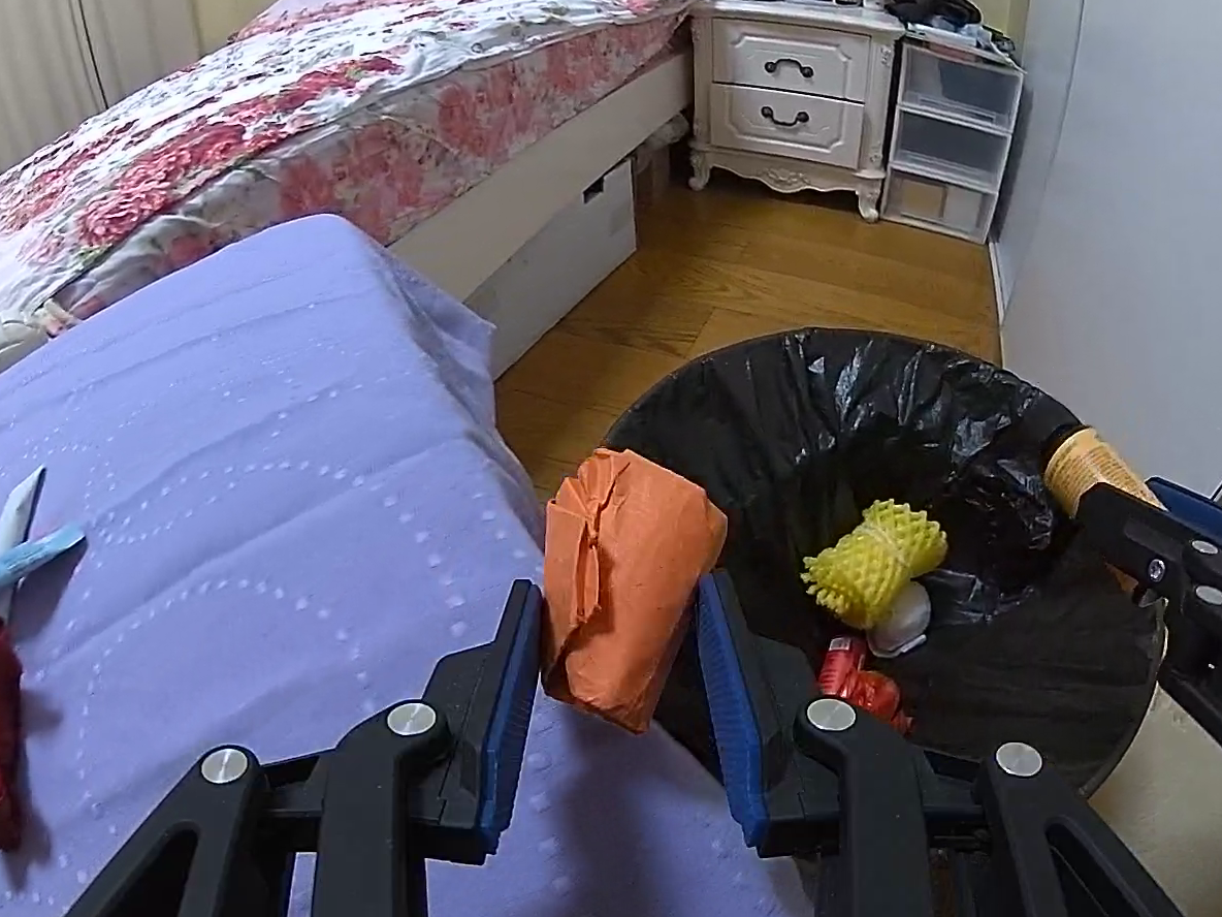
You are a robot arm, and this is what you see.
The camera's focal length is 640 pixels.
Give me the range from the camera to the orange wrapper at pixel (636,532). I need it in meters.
0.121 meters
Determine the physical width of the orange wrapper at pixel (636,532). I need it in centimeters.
2.9 centimeters
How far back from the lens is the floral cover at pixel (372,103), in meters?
0.654 meters
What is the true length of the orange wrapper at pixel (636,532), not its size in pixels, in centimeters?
5.0 centimeters
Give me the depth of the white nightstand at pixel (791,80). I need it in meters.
1.385 meters
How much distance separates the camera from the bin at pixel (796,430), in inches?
12.9 inches
